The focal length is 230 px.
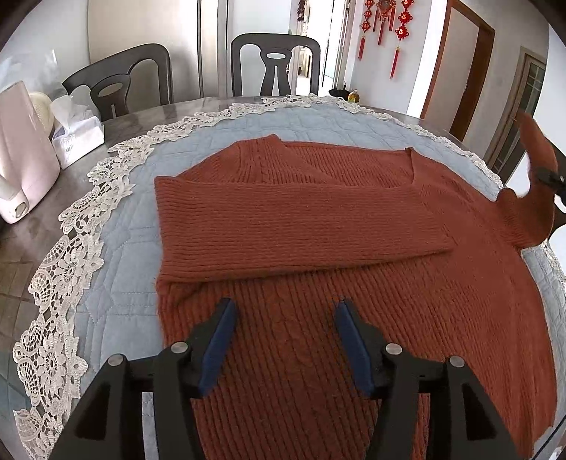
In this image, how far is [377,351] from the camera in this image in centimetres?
7.1

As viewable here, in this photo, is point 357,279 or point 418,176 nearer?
point 357,279

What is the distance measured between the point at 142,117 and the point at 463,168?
24.79 inches

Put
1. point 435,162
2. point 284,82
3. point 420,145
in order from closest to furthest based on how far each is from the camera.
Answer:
point 435,162
point 420,145
point 284,82

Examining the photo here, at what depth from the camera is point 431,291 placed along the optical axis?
128 mm

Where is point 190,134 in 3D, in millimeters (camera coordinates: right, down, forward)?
(-126, -133, 278)

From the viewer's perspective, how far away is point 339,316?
0.105 m

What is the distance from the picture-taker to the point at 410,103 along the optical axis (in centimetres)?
180.8

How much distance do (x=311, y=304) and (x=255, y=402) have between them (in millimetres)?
60

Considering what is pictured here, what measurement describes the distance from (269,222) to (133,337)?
0.118m

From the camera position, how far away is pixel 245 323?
10.8 centimetres

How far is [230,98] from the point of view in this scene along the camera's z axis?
43.4cm

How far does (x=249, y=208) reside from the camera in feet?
0.544

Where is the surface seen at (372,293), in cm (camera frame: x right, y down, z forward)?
(5.4, 3.7, 12.6)

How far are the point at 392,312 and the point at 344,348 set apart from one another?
3.9 centimetres

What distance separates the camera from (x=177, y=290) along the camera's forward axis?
0.379ft

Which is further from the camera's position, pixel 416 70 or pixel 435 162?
pixel 416 70

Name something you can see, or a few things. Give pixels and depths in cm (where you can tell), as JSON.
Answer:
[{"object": "blue quilted mat", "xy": [132, 248], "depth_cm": 14.7}, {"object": "rust-red ribbed knit sweater", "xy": [325, 248], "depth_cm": 14.8}, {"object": "pink appliance", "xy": [20, 154]}, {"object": "tissue box", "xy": [75, 133]}]
